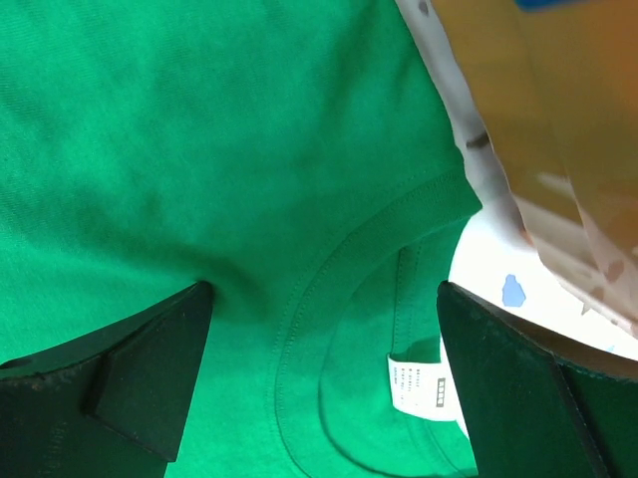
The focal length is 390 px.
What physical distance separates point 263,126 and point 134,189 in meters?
0.05

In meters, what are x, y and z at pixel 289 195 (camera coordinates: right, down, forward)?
(-0.014, -0.018, 0.144)

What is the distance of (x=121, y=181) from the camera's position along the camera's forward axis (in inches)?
5.06

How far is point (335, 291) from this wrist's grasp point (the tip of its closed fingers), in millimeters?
11

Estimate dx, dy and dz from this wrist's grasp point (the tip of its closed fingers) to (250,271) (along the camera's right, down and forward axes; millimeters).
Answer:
(-28, -8, 1)

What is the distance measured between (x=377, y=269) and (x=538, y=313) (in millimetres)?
97

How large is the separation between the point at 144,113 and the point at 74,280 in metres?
0.06

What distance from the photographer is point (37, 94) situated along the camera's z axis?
4.60 inches

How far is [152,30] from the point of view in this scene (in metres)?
0.12

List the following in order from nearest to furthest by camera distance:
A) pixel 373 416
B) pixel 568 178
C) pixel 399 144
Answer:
pixel 568 178
pixel 399 144
pixel 373 416

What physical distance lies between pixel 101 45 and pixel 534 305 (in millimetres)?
209

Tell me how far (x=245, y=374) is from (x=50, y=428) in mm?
107

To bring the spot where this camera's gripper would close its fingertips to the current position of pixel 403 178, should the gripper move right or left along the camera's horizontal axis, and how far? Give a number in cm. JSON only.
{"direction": "right", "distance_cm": 3.0}

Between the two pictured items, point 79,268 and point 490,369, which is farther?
point 79,268

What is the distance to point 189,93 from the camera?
126mm

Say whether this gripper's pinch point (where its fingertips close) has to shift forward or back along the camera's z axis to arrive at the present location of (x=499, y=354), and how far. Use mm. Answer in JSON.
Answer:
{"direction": "back", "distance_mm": 54}

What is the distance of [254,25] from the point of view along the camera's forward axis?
0.12 metres

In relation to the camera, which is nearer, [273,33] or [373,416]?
[273,33]

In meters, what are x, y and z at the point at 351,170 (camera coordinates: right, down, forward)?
(0.009, -0.028, 0.146)

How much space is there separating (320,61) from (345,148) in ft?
0.10

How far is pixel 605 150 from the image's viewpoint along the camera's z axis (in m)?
0.08

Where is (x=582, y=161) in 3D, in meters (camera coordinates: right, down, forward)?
(0.060, -0.020, 0.091)

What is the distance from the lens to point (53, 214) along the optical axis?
0.415 ft

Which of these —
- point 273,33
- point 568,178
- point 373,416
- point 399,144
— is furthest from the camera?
point 373,416

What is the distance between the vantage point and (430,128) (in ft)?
0.48

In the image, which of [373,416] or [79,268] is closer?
[79,268]

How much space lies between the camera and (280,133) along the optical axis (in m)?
0.14
